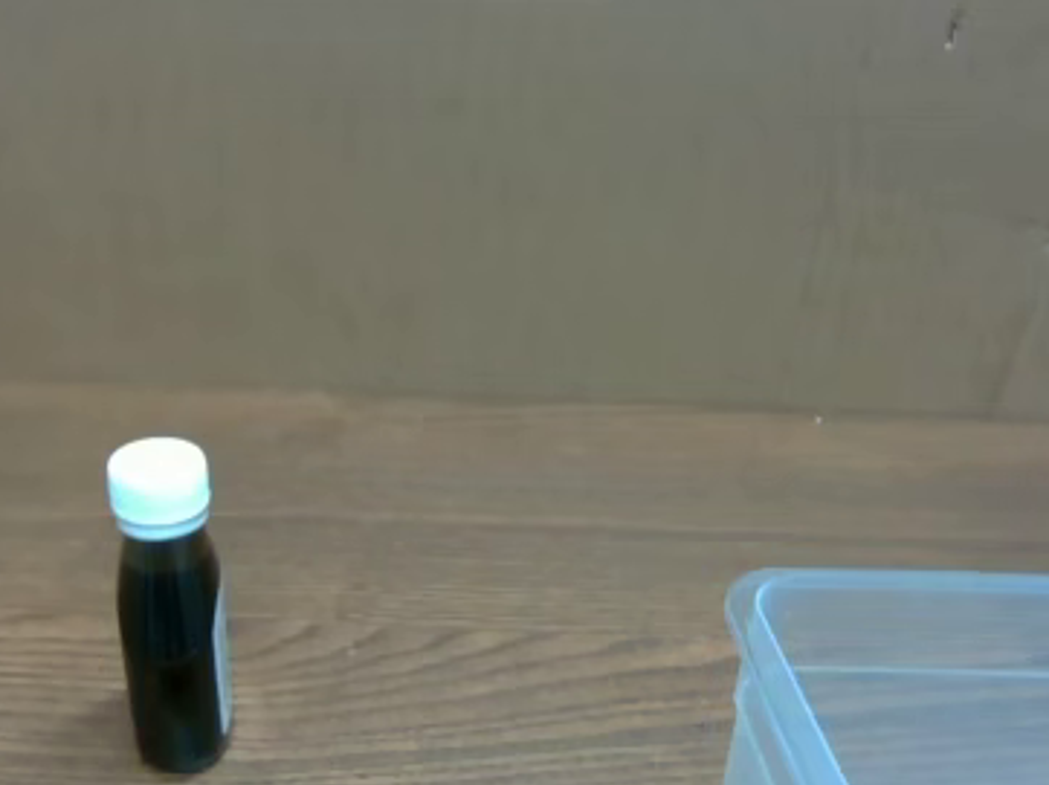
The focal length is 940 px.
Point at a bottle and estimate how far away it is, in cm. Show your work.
Location: (175, 647)
Opposite edges: (121, 609), (224, 600)
Span in the image = sqrt((224 - 121)^2 + (609 - 600)^2) = 103 px
Physical span ≈ 3.2 cm
Distance from the camera = focal length * physical span / span in the image = 940 * 3.2 / 103 = 29.2 cm
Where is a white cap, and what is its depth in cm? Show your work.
Location: (155, 464)
Opposite edges: (159, 438), (159, 540)
Span in the image = 540 - 438 = 102 px
Physical span ≈ 3.3 cm
Distance from the camera = focal length * physical span / span in the image = 940 * 3.3 / 102 = 30.4 cm
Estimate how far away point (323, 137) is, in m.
0.541
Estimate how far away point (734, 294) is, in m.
0.586
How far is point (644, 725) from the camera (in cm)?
35.8
